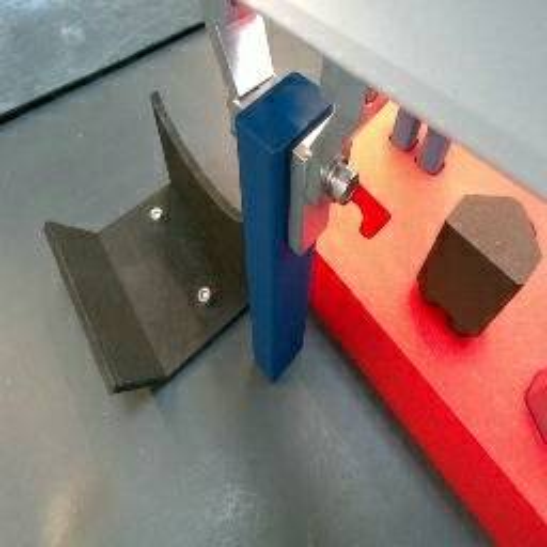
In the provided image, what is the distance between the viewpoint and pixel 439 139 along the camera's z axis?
23.0 centimetres

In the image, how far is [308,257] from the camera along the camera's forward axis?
182 mm

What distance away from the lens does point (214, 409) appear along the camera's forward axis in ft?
0.734

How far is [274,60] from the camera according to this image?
394 mm

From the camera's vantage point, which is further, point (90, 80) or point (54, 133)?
point (90, 80)

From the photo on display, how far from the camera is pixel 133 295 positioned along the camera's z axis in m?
0.251

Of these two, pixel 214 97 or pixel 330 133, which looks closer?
pixel 330 133

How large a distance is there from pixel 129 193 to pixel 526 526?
12.87 inches

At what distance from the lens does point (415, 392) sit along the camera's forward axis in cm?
19.2

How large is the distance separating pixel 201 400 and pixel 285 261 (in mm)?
107

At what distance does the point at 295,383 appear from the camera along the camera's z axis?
0.757 ft

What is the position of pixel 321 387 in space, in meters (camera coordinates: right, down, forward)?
(0.037, 0.059, 0.230)

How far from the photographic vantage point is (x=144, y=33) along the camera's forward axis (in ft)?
1.284

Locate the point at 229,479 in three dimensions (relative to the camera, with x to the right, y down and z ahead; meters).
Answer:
(-0.023, 0.096, 0.206)

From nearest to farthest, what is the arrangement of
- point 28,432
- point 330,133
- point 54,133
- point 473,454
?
point 330,133 → point 473,454 → point 28,432 → point 54,133

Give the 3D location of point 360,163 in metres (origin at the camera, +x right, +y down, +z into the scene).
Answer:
(0.070, -0.062, 0.251)

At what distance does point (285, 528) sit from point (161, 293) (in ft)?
0.484

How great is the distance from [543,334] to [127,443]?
258mm

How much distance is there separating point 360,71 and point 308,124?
0.159 ft

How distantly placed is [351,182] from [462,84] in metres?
0.058

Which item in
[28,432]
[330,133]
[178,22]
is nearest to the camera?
[330,133]

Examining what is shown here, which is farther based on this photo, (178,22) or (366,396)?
(178,22)

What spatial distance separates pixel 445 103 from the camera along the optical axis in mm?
64
